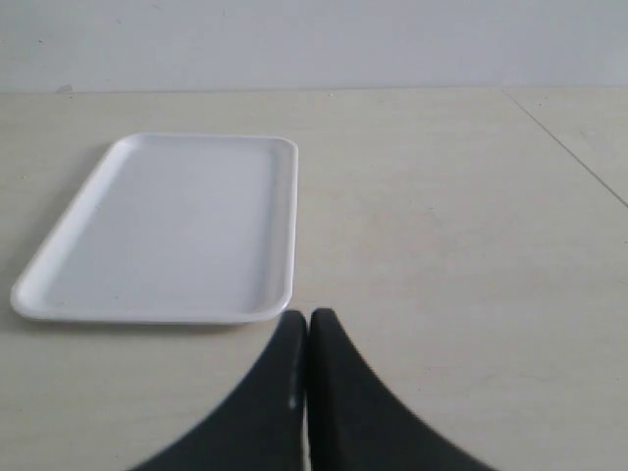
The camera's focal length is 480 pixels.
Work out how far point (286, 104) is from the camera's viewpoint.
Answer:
roughly 24.7 inches
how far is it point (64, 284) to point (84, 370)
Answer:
roughly 3.3 inches
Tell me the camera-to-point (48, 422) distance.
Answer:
roughly 10.8 inches
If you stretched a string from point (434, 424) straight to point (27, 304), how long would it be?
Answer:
roughly 11.0 inches
